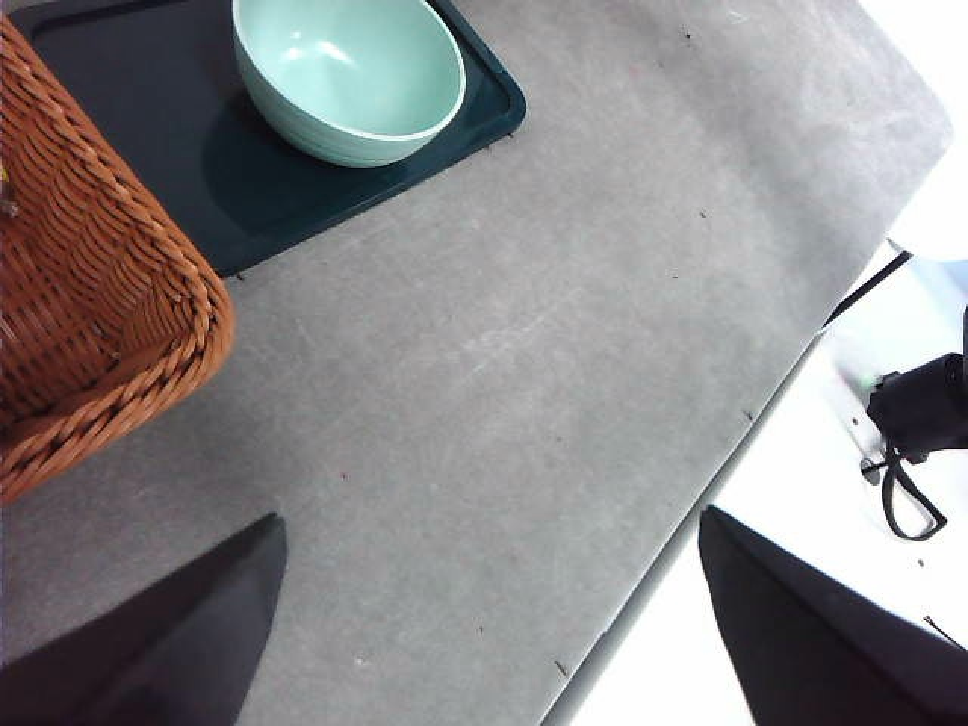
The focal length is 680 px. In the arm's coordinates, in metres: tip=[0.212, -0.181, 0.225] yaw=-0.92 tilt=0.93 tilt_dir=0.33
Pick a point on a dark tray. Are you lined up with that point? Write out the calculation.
Dark tray: at (145, 64)
Where the gripper would land, going straight down: (308, 655)
Gap right in the image ~ -0.123 m
Gap up in the image ~ 0.275 m
Image right, in the arm's axes = (cos(yaw), sin(yaw)) = (cos(-0.92), sin(-0.92)) = (0.606, -0.796)
Image up, in the arm's axes = (-sin(yaw), cos(yaw)) = (0.796, 0.606)
Move = gap right * image right + gap up * image up = -0.123 * (0.606, -0.796) + 0.275 * (0.796, 0.606) = (0.144, 0.265) m
Goal = tip + move = (0.212, -0.181) + (0.144, 0.265) = (0.356, 0.084) m
Length of the move = sqrt(0.144**2 + 0.265**2) = 0.302 m
Lined up (within 0.02 m)? 0.302 >= 0.02, so no
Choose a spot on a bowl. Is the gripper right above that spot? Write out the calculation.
Bowl: at (357, 82)
Where the gripper would land, going straight down: (308, 655)
Gap right in the image ~ -0.016 m (measured in the arm's xy plane; from this camera angle, the point appears right of the landing spot)
Gap up in the image ~ 0.314 m
Image right, in the arm's axes = (cos(yaw), sin(yaw)) = (cos(-0.92), sin(-0.92)) = (0.606, -0.796)
Image up, in the arm's axes = (-sin(yaw), cos(yaw)) = (0.796, 0.606)
Move = gap right * image right + gap up * image up = -0.016 * (0.606, -0.796) + 0.314 * (0.796, 0.606) = (0.240, 0.203) m
Goal = tip + move = (0.212, -0.181) + (0.240, 0.203) = (0.452, 0.022) m
Length of the move = sqrt(0.240**2 + 0.203**2) = 0.314 m
Lined up (within 0.02 m)? 0.314 >= 0.02, so no
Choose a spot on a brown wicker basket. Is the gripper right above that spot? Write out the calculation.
Brown wicker basket: at (118, 321)
Where the gripper would land, going straight down: (308, 655)
Gap right in the image ~ -0.099 m
Gap up in the image ~ 0.121 m
Image right, in the arm's axes = (cos(yaw), sin(yaw)) = (cos(-0.92), sin(-0.92)) = (0.606, -0.796)
Image up, in the arm's axes = (-sin(yaw), cos(yaw)) = (0.796, 0.606)
Move = gap right * image right + gap up * image up = -0.099 * (0.606, -0.796) + 0.121 * (0.796, 0.606) = (0.036, 0.152) m
Goal = tip + move = (0.212, -0.181) + (0.036, 0.152) = (0.248, -0.029) m
Length of the move = sqrt(0.036**2 + 0.152**2) = 0.156 m
Lined up (within 0.02 m)? 0.156 >= 0.02, so no
